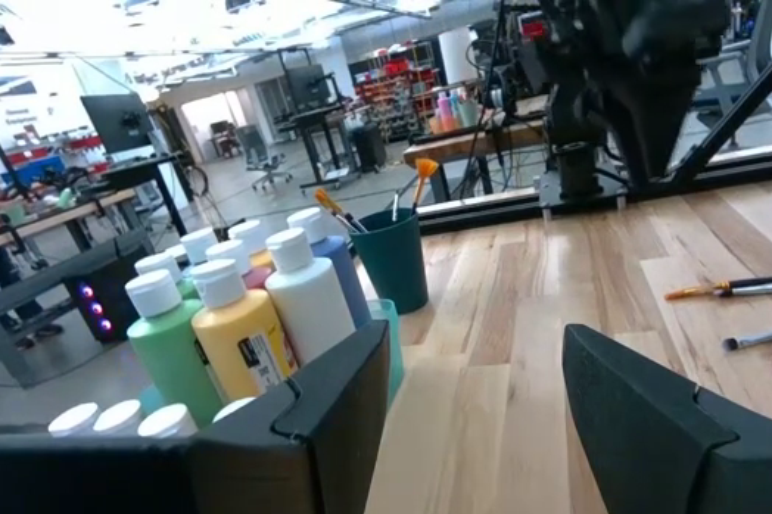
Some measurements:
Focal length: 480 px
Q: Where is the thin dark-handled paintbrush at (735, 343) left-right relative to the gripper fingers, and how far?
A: Right by 192 millimeters
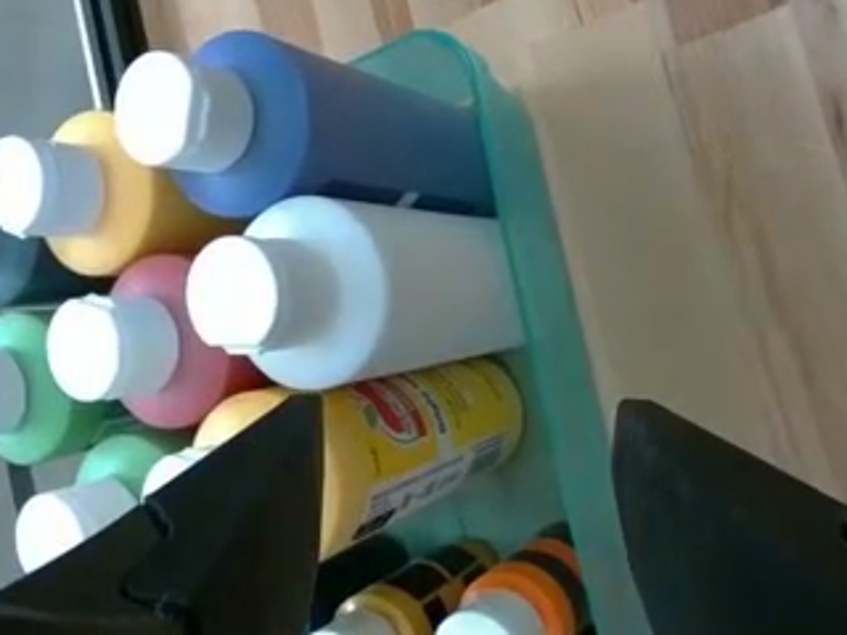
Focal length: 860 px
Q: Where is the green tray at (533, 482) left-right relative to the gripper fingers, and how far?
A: Right by 41 millimeters
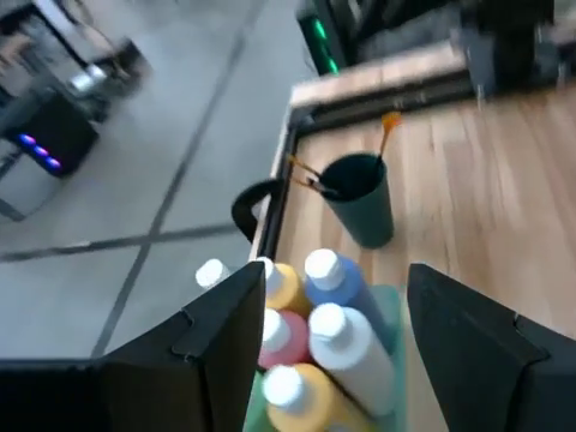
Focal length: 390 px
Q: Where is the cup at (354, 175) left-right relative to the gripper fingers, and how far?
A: Right by 47 millimeters
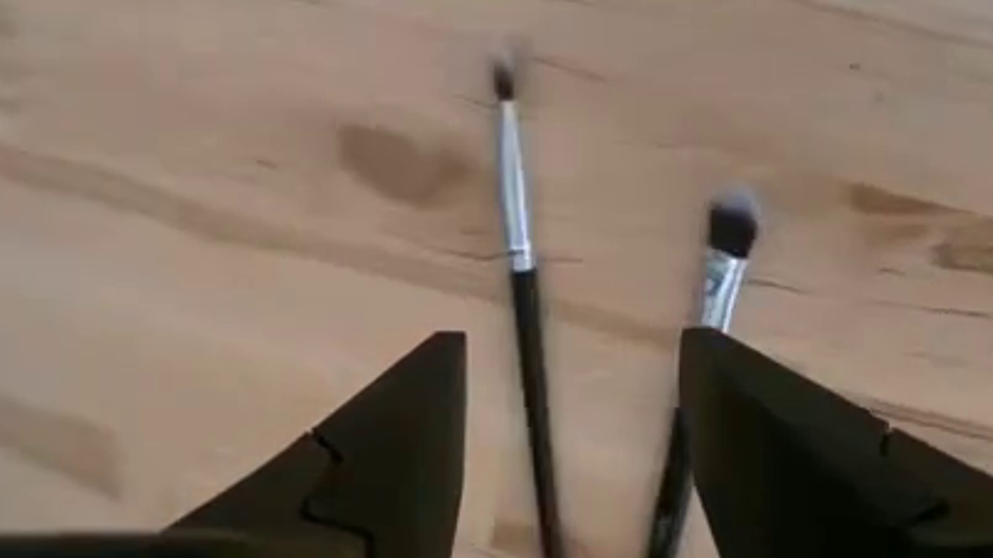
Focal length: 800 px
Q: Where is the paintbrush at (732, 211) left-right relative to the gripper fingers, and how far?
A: Right by 37 millimeters
